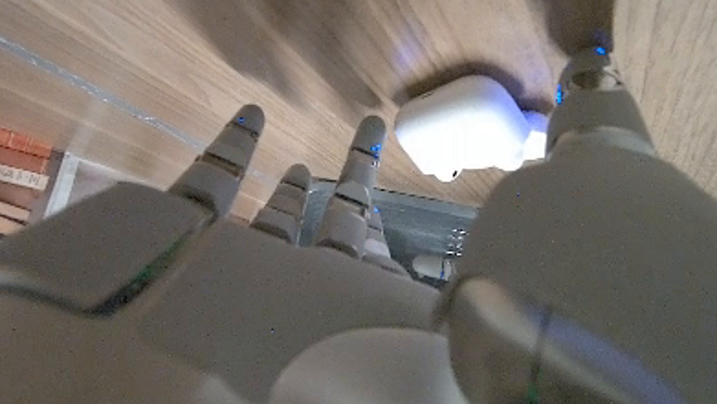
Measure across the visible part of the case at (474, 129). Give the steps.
True size ≈ 3.9 cm
Edges: (464, 75), (481, 168)
Size in pixels = √((481 − 464)² + (168 − 75)²) = 95 px
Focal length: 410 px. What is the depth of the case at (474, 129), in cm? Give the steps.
Distance = focal length × true size ÷ size in pixels = 410 × 3.9 ÷ 95 = 16.8 cm
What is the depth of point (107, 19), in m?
0.180
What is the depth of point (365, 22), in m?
0.146
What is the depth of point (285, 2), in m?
0.144
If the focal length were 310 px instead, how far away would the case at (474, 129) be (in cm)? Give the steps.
Distance = focal length × true size ÷ size in pixels = 310 × 3.9 ÷ 95 = 12.7 cm
